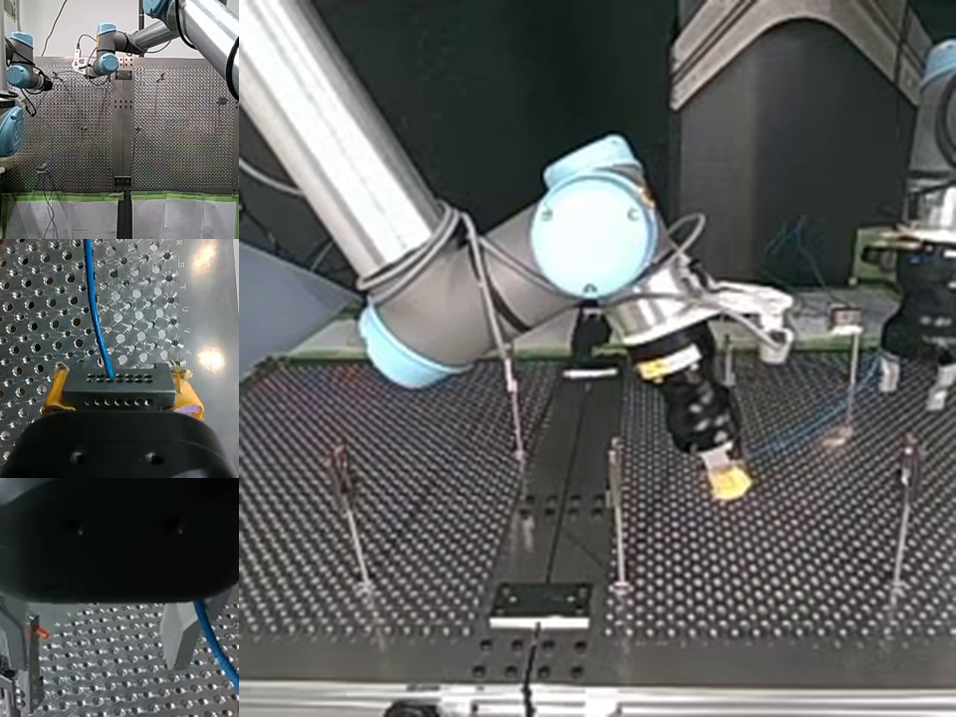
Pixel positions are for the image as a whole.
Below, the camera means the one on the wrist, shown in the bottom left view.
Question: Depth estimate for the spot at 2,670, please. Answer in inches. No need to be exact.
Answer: Roughly 8 in.

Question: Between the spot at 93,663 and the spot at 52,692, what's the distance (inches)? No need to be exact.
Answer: They're about 2 in apart.

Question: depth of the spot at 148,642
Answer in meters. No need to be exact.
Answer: It's about 0.43 m away.

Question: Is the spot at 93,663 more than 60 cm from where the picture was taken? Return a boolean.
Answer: false

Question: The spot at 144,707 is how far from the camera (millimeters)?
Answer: Roughly 363 mm.

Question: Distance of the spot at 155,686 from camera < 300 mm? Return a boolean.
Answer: false

